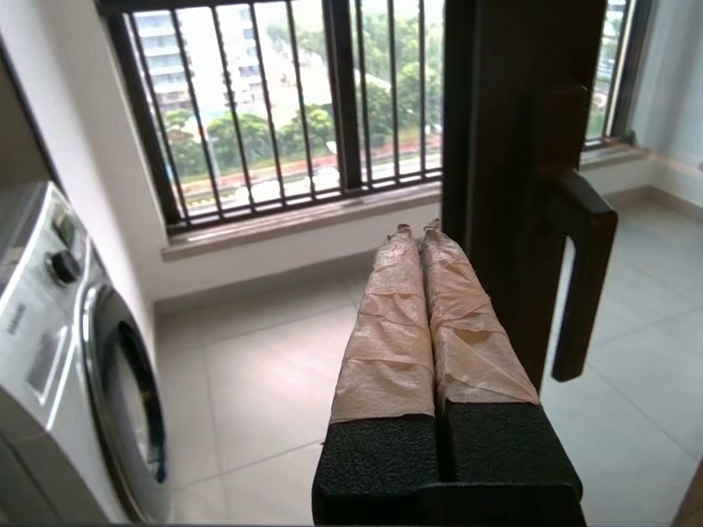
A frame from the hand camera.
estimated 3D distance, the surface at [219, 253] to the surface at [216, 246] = 4 centimeters
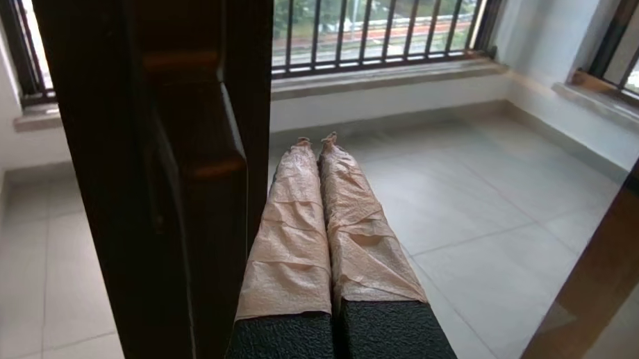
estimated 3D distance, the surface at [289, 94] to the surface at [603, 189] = 157 centimeters
